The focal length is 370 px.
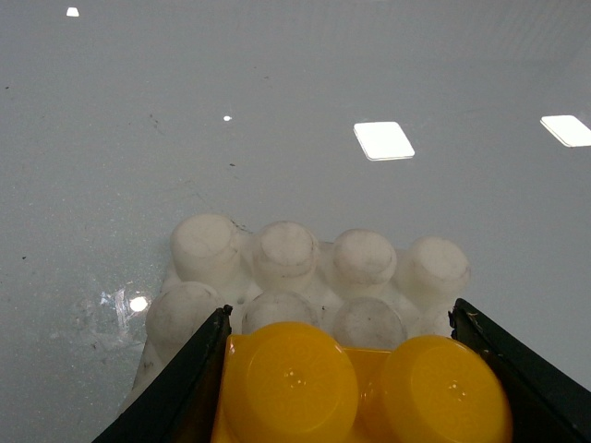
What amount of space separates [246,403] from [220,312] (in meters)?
0.033

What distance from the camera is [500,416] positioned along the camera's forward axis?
70 mm

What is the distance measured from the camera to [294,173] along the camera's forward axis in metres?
0.207

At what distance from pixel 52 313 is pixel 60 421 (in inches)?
1.62

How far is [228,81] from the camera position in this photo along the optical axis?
25.8cm

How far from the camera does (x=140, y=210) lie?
17.8 centimetres

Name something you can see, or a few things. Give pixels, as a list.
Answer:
- yellow block (362, 391)

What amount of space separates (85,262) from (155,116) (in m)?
0.106

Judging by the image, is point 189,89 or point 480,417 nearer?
point 480,417

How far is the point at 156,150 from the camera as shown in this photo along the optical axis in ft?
0.673

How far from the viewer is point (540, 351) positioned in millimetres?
156

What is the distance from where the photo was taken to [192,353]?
3.17 inches

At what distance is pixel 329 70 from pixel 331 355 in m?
0.261

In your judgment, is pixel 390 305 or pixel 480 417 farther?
pixel 390 305

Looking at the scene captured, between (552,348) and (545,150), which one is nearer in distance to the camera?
(552,348)

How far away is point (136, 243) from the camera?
6.54 inches

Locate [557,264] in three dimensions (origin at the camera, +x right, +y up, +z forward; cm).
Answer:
(13.5, -1.9, 18.8)

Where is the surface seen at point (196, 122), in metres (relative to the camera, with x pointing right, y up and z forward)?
(-0.061, 0.064, 0.225)
